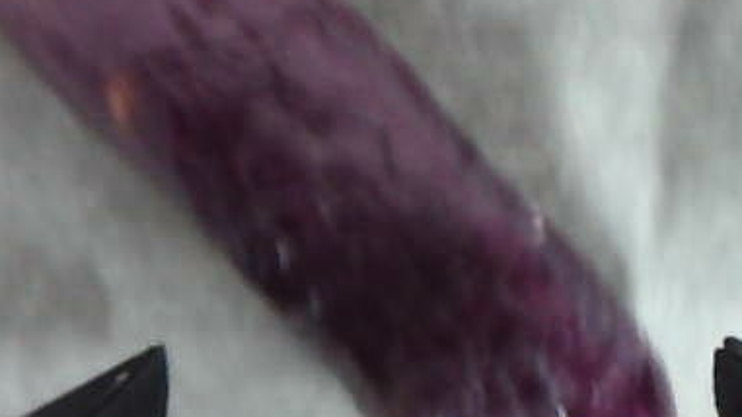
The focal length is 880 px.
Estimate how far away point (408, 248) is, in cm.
12.1
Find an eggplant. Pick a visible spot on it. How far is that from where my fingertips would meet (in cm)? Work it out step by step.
Where the fingertips would meet: pixel (444, 371), depth ≈ 13.3 cm
Eggplant: pixel (172, 24), depth ≈ 11.7 cm
Forward = object depth - fingertip depth = 11.7 - 13.3 = -1.6 cm
Right of the fingertips ≈ -3.6 cm
Down from the fingertips ≈ -4.9 cm
Total distance = √(forward² + right² + down²) = √((-1.6)² + (-3.6)² + (-4.9)²) = 6.3 cm
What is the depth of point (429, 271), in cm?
12.2
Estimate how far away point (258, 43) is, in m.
0.118
